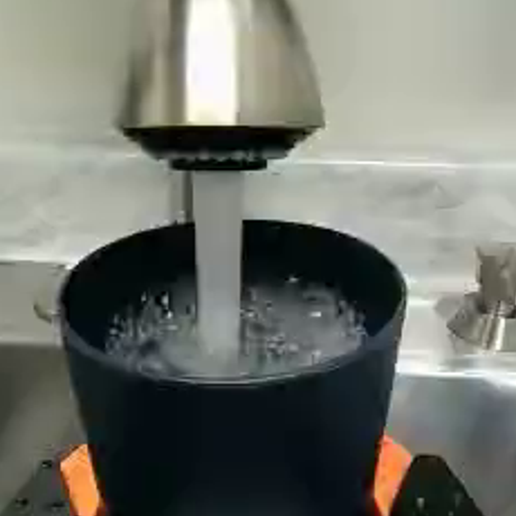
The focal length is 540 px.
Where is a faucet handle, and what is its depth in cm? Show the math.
Position in the image: (510, 268)
Endpoints: (512, 243), (512, 306)
Apparent span = 306 - 243 = 63 px
Physical span ~ 3.9 cm
Depth = focal length * physical span / apparent span = 540 * 3.9 / 63 = 33.4 cm
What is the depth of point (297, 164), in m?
0.410
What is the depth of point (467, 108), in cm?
39.7
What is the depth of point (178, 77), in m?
0.115
